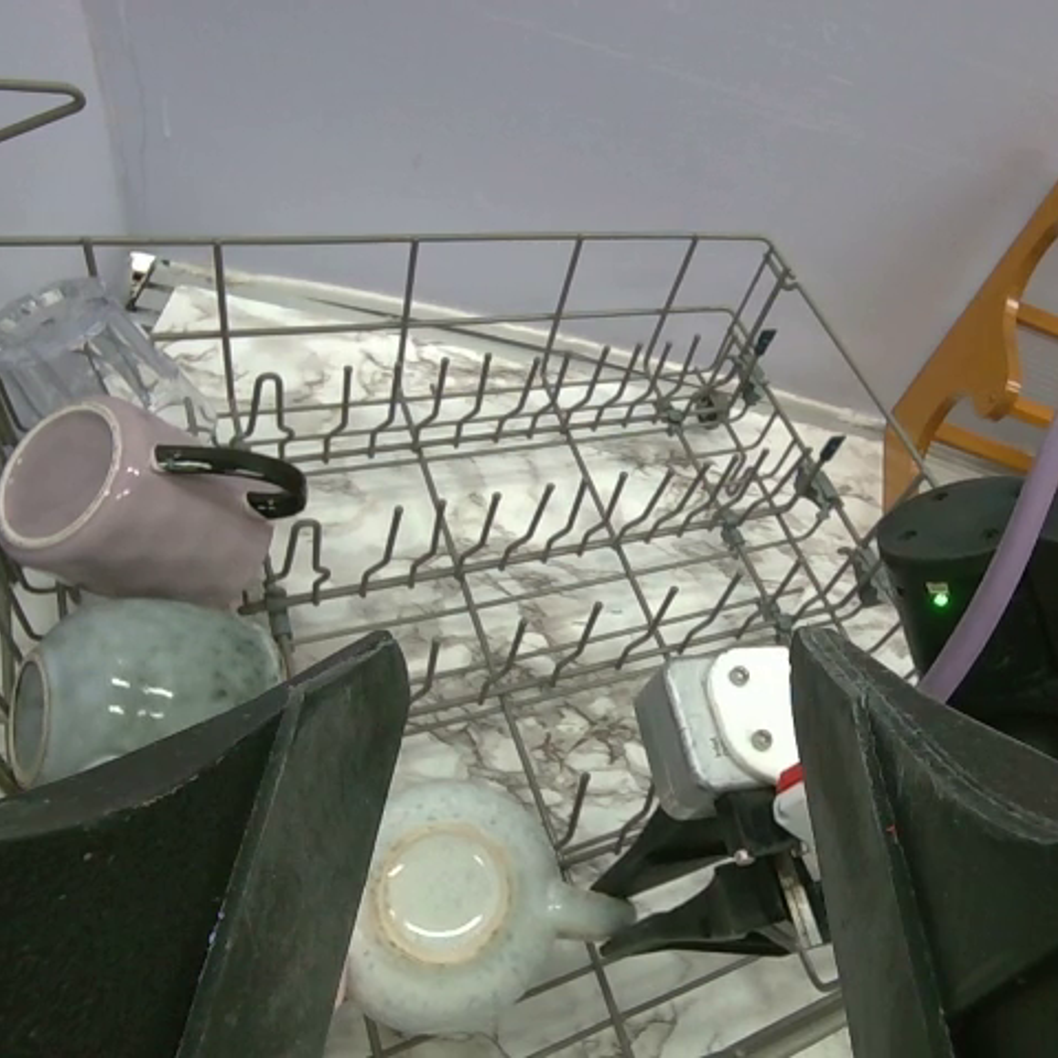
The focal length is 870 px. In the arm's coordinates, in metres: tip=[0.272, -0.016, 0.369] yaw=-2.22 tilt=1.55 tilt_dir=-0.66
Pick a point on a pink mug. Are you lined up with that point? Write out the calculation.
Pink mug: at (113, 505)
Going straight down, the gripper lands at: (449, 958)
Offset right in the image ≈ -0.163 m
Offset up in the image ≈ 0.160 m
Image right, in the arm's axes = (cos(yaw), sin(yaw)) = (cos(-2.22), sin(-2.22)) = (-0.605, -0.797)
Image up, in the arm's axes = (-sin(yaw), cos(yaw)) = (0.797, -0.605)
Move = offset right × image right + offset up × image up = -0.163 × (-0.605, -0.797) + 0.160 × (0.797, -0.605) = (0.226, 0.033) m
New position = tip + move = (0.272, -0.016) + (0.226, 0.033) = (0.498, 0.017) m
Length of the move = √(0.226² + 0.033²) = 0.228 m
Lined up (within 0.02 m)? 0.228 ≥ 0.02, so no
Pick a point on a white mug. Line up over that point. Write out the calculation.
White mug: at (466, 904)
Going straight down, the gripper lands at: (449, 958)
Offset right in the image ≈ 0.004 m
Offset up in the image ≈ 0.018 m
Image right, in the arm's axes = (cos(yaw), sin(yaw)) = (cos(-2.22), sin(-2.22)) = (-0.605, -0.797)
Image up, in the arm's axes = (-sin(yaw), cos(yaw)) = (0.797, -0.605)
Move = offset right × image right + offset up × image up = 0.004 × (-0.605, -0.797) + 0.018 × (0.797, -0.605) = (0.012, -0.014) m
New position = tip + move = (0.272, -0.016) + (0.012, -0.014) = (0.284, -0.030) m
Length of the move = √(0.012² + (-0.014)²) = 0.018 m
Already lined up (within 0.02 m)? 0.018 < 0.02, so yes
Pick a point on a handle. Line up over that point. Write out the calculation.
Handle: at (583, 915)
Going straight down, the gripper lands at: (449, 958)
Offset right in the image ≈ 0.051 m
Offset up in the image ≈ 0.019 m
Image right, in the arm's axes = (cos(yaw), sin(yaw)) = (cos(-2.22), sin(-2.22)) = (-0.605, -0.797)
Image up, in the arm's axes = (-sin(yaw), cos(yaw)) = (0.797, -0.605)
Move = offset right × image right + offset up × image up = 0.051 × (-0.605, -0.797) + 0.019 × (0.797, -0.605) = (-0.016, -0.052) m
New position = tip + move = (0.272, -0.016) + (-0.016, -0.052) = (0.256, -0.068) m
Length of the move = √((-0.016)² + (-0.052)²) = 0.054 m
Already lined up (within 0.02 m)? 0.054 ≥ 0.02, so no
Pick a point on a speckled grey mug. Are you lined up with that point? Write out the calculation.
Speckled grey mug: at (128, 671)
Going straight down, the gripper lands at: (449, 958)
Offset right in the image ≈ -0.136 m
Offset up in the image ≈ 0.090 m
Image right, in the arm's axes = (cos(yaw), sin(yaw)) = (cos(-2.22), sin(-2.22)) = (-0.605, -0.797)
Image up, in the arm's axes = (-sin(yaw), cos(yaw)) = (0.797, -0.605)
Move = offset right × image right + offset up × image up = -0.136 × (-0.605, -0.797) + 0.090 × (0.797, -0.605) = (0.154, 0.054) m
New position = tip + move = (0.272, -0.016) + (0.154, 0.054) = (0.426, 0.038) m
Length of the move = √(0.154² + 0.054²) = 0.163 m
Lined up (within 0.02 m)? 0.163 ≥ 0.02, so no
